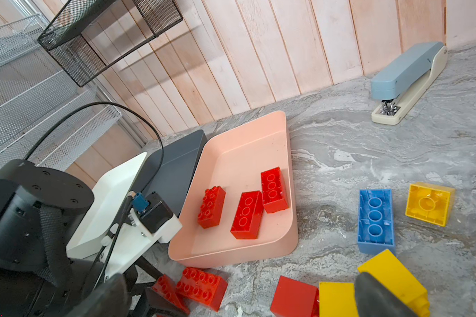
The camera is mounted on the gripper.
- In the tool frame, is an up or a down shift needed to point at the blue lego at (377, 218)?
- For pointing at the blue lego at (377, 218), the required vertical shift in the gripper frame is down.
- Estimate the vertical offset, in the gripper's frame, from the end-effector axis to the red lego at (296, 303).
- The up/down offset of the red lego at (296, 303) from the tool axis, in gripper coordinates, is 0.123 m down.
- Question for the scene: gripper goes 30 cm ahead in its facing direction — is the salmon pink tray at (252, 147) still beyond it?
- Yes.
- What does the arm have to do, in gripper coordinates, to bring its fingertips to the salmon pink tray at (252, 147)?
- Move 0.031 m right, 0.120 m down and 0.374 m forward.
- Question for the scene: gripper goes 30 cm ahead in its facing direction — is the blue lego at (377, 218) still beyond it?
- No.
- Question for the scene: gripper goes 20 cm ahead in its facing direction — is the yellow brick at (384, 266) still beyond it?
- No.
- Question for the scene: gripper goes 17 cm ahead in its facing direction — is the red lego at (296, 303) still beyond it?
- No.
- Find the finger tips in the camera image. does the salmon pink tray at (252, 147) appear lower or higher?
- The salmon pink tray at (252, 147) is higher in the camera image.
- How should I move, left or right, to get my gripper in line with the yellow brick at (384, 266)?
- Should be right.
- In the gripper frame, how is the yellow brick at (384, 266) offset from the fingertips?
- The hand-frame displacement from the fingertips to the yellow brick at (384, 266) is 0.126 m right, 0.082 m down and 0.073 m forward.
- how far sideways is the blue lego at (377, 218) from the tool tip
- It comes to 0.150 m right.
